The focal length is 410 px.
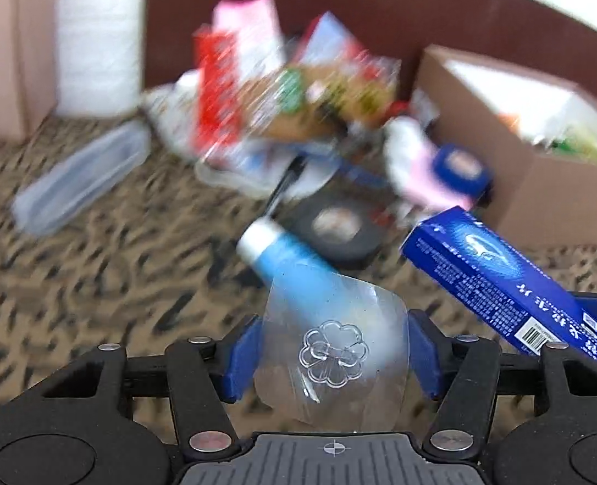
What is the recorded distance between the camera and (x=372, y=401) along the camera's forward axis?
0.397ft

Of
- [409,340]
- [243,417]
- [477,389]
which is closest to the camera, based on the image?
[477,389]

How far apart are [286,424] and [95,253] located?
19.6 cm

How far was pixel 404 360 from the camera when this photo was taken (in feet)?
0.386

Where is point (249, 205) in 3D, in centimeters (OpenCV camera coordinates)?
(-4.4, -3.3, 36.6)

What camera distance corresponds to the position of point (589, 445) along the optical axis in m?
0.050

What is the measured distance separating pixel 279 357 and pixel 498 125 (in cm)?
32.4

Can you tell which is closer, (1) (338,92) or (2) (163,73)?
(1) (338,92)

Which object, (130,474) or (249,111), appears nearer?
(130,474)

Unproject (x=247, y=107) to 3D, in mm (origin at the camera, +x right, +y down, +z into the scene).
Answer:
(-46, -119, 348)

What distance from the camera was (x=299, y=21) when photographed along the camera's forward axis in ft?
1.496

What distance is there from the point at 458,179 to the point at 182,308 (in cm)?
25.5

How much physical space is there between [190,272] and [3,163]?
0.273 meters

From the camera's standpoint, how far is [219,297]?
11.22 inches

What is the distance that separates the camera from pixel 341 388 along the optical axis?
0.400ft

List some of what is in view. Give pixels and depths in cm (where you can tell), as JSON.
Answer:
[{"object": "table", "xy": [39, 279], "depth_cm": 26.6}, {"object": "cardboard box", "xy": [567, 174], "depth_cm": 31.3}, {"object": "clear plastic blister pack", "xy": [342, 345]}]

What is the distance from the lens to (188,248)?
0.317 meters

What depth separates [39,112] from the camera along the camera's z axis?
1.360ft
